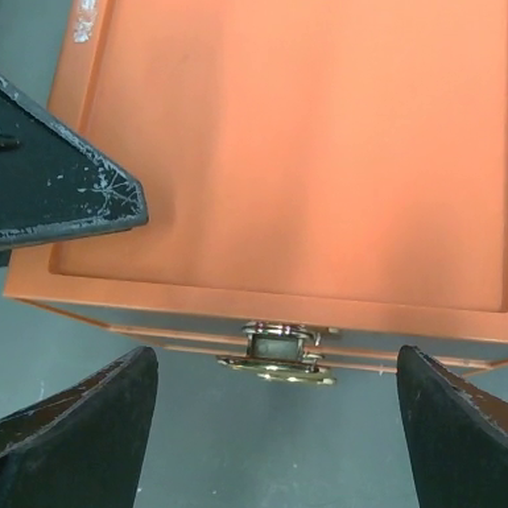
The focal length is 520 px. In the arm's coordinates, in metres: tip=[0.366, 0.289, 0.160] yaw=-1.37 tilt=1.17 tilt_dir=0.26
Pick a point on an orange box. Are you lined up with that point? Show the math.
Orange box: at (339, 135)
Spot straight below the gripper: (285, 368)
Offset right in the picture ≈ 0.020 m
Offset up in the picture ≈ 0.067 m
Picture right, in the arm's axes = (cos(yaw), sin(yaw)) = (cos(-1.37), sin(-1.37)) = (0.199, -0.980)
Picture up, in the arm's axes = (-sin(yaw), cos(yaw)) = (0.980, 0.199)
Move = offset right × picture right + offset up × picture up = 0.020 × (0.199, -0.980) + 0.067 × (0.980, 0.199) = (0.070, -0.006) m
Target = tip + move = (0.366, 0.289) + (0.070, -0.006) = (0.436, 0.283) m
Length of the move = √(0.070² + (-0.006)²) = 0.070 m
Lined up (within 0.02 m)? 0.070 ≥ 0.02, so no
